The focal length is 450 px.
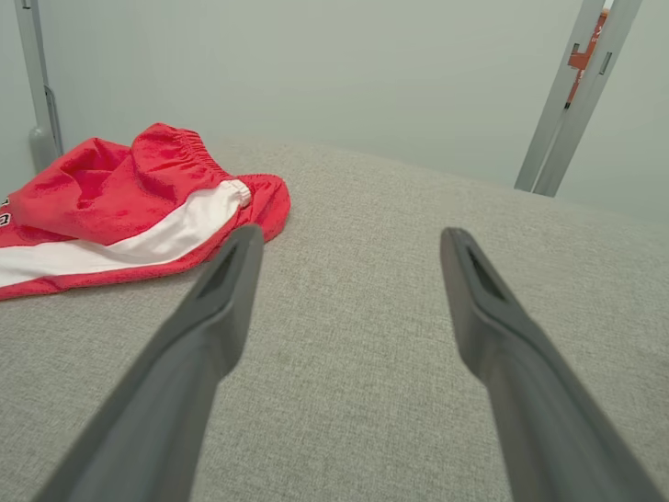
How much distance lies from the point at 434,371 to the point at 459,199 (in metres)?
0.231

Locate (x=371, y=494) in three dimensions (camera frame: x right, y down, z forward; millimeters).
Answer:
(17, 112, 215)

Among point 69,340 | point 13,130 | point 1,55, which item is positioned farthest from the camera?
point 13,130

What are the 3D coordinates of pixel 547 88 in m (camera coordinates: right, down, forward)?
(0.359, -0.273, 0.730)

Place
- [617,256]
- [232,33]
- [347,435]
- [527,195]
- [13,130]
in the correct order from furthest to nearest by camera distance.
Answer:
[232,33]
[13,130]
[527,195]
[617,256]
[347,435]

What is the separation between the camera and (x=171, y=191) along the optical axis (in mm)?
315

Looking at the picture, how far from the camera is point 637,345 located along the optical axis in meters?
0.302

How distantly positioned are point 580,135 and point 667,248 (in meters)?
0.391

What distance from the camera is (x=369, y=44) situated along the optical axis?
753 mm

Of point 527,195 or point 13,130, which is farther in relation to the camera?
point 13,130

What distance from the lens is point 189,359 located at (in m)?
0.075

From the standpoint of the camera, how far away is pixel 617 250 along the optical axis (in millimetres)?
407

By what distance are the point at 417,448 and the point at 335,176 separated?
0.288 meters

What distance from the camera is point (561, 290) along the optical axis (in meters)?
0.341

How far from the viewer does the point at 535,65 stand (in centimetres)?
71.5

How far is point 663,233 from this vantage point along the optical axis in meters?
0.469

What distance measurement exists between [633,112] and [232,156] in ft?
2.171

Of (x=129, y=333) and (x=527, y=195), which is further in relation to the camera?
(x=527, y=195)

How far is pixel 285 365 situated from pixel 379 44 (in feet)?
2.152

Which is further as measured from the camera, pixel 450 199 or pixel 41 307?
pixel 450 199

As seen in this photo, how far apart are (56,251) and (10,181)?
22.18 inches

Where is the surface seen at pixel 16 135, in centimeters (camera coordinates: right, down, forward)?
(-51.3, -18.6, 70.1)

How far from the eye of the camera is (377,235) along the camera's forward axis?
0.371 metres
